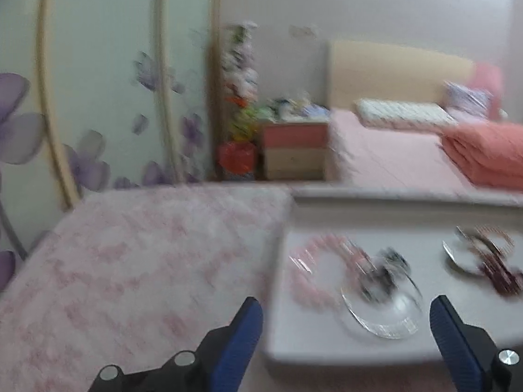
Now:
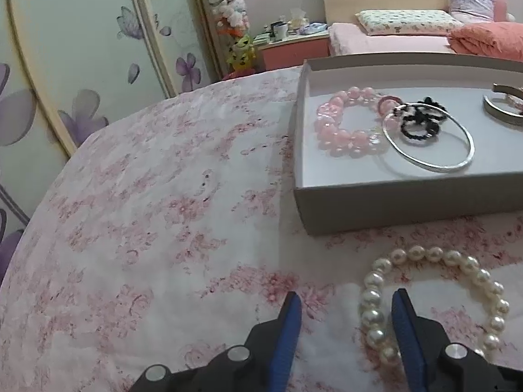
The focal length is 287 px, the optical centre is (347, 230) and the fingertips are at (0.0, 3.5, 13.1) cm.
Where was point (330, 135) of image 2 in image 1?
[301, 288]
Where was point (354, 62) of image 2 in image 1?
[335, 203]
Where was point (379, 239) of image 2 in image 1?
[326, 391]
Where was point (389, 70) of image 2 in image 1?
[365, 213]
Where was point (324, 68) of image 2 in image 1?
[308, 205]
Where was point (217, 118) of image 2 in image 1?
[208, 234]
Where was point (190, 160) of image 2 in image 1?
[181, 276]
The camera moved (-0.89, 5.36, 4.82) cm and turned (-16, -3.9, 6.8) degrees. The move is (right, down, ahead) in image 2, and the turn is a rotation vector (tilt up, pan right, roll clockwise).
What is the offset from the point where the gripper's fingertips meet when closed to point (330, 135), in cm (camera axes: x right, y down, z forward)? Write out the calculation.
Match in image 1: (301, 288)
Lens distortion: too large to triangulate
Estimated depth: about 20.2 cm
Right of the camera: about -1.2 cm
Down from the camera: about -7.0 cm
From the fingertips = (right, down, depth) - fingertips = (-1.2, -7.0, 20.2) - (0.0, 3.5, 13.1) = (-1.2, -10.5, 7.1) cm
If I closed now, would that point be between the fingertips? no
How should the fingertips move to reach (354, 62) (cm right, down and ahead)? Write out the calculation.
Match in image 1: (335, 203)
Lens distortion: too large to triangulate
Estimated depth: about 26.4 cm
Right of the camera: about 0.8 cm
Down from the camera: about -17.6 cm
From the fingertips = (right, down, depth) - fingertips = (0.8, -17.6, 26.4) - (0.0, 3.5, 13.1) = (0.8, -21.1, 13.3) cm
If I closed now, would that point be between the fingertips? no
